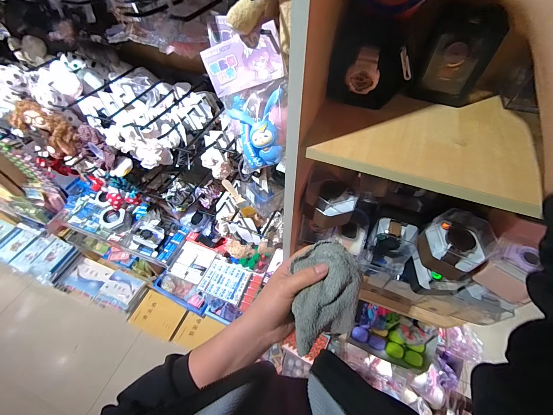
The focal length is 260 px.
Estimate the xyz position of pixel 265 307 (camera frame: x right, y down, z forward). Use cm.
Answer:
(-1.3, 11.6, 30.5)

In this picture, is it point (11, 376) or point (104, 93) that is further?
point (11, 376)

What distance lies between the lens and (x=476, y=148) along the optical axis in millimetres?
324

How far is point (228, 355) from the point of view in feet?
1.034

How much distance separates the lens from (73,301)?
157.3cm

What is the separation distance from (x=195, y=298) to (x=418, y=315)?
2.862 feet

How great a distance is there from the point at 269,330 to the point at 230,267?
0.694 m

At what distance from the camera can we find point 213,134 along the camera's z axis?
55.3 centimetres

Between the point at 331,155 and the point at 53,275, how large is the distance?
1788 mm

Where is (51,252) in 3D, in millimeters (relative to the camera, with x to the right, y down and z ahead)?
(-1287, 260, 1511)

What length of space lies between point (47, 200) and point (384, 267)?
1.329m

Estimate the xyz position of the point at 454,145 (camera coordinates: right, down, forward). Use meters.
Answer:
(0.222, -0.077, 0.329)

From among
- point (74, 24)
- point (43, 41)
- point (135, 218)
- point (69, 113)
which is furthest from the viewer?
point (135, 218)

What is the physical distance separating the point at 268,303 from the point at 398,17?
0.388m

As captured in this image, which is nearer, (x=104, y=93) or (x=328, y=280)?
(x=328, y=280)

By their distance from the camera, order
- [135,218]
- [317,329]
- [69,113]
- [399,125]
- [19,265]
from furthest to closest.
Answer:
[19,265] > [135,218] > [69,113] > [399,125] > [317,329]

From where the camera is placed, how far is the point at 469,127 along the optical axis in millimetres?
349

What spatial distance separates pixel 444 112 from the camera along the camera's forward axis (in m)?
0.370

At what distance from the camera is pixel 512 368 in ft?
0.637

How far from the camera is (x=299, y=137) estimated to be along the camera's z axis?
0.315 m

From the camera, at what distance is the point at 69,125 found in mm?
593

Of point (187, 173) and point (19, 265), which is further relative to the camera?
point (19, 265)

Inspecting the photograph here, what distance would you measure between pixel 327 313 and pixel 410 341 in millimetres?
636
